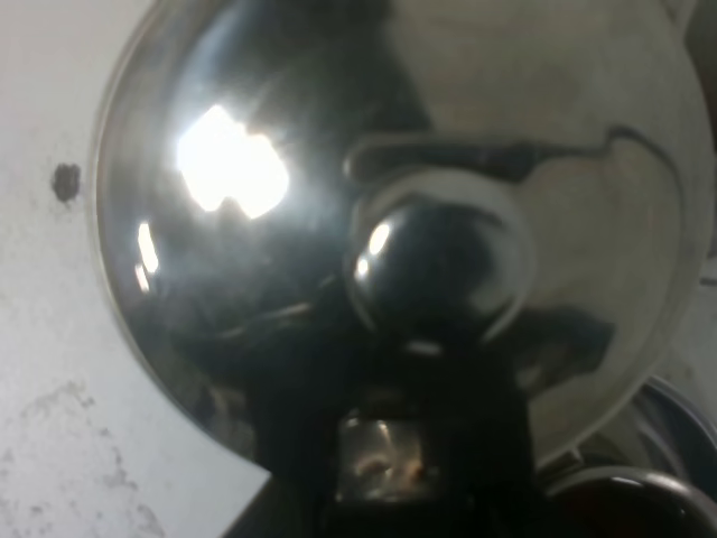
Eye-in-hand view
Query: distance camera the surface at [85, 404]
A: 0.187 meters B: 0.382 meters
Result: A: 0.187 meters
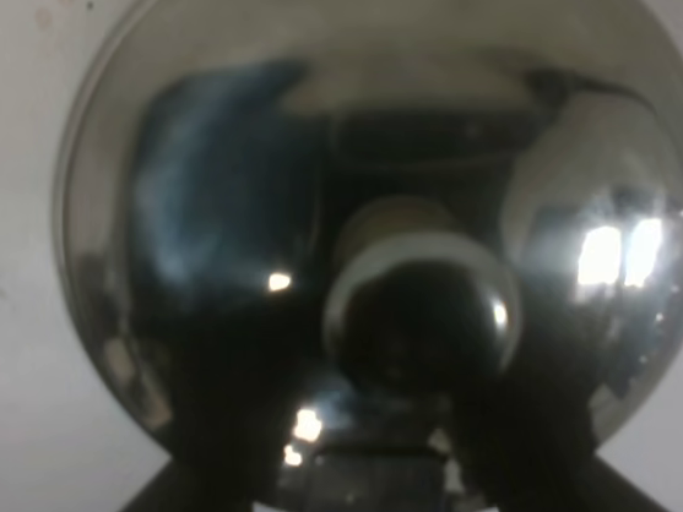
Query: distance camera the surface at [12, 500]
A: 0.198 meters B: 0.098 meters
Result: A: 0.198 meters
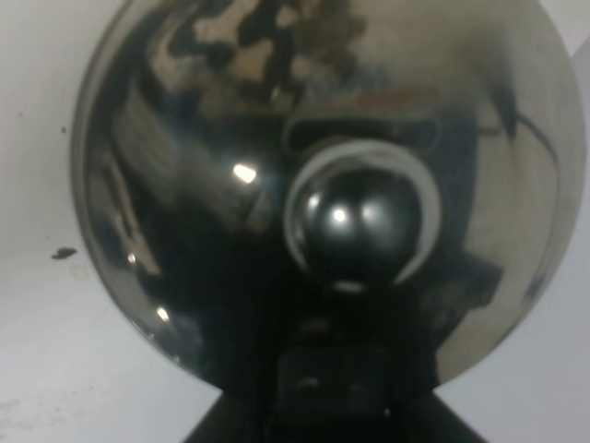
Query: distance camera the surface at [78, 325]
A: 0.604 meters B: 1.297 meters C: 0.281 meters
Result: C: 0.281 meters
